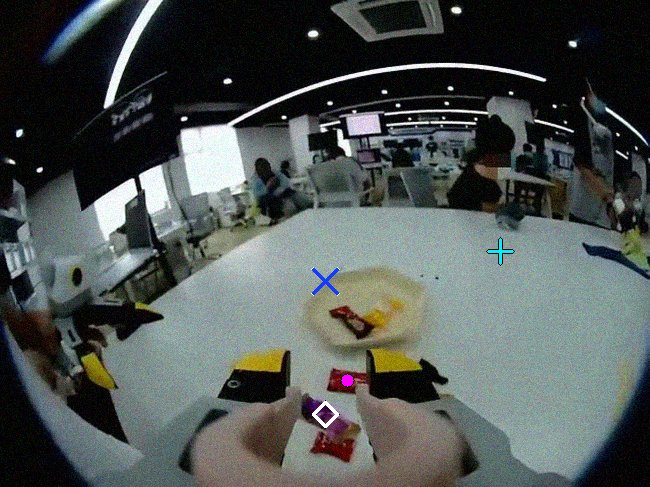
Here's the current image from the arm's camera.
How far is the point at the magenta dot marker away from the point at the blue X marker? Looks like 219 mm.
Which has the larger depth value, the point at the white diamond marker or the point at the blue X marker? I think the point at the blue X marker.
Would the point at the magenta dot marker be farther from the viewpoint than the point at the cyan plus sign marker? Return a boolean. False
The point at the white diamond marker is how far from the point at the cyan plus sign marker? They're about 580 mm apart.
